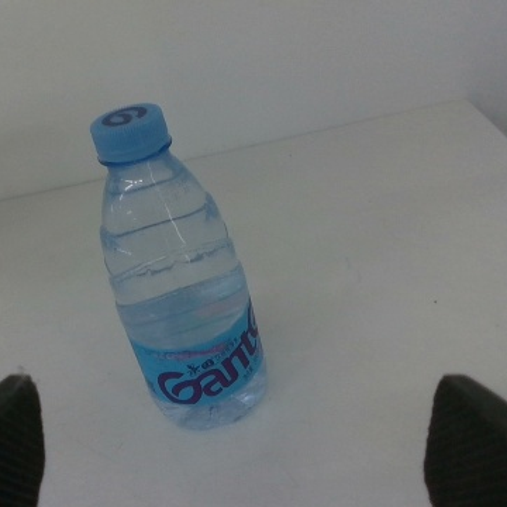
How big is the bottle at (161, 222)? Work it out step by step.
Physical size ≈ 16.1 cm
Edges: (130, 106), (217, 424)
Size in the image = √((217 - 130)² + (424 - 106)²) = 330 px
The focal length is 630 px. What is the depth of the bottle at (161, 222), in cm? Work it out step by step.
Depth = focal length · physical size / size in the image = 630 · 16.1 / 330 = 30.7 cm
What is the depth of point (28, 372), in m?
0.40
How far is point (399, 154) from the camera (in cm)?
55.1
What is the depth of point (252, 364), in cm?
31.6
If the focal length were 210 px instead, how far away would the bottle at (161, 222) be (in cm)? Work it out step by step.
Depth = focal length · physical size / size in the image = 210 · 16.1 / 330 = 10.2 cm
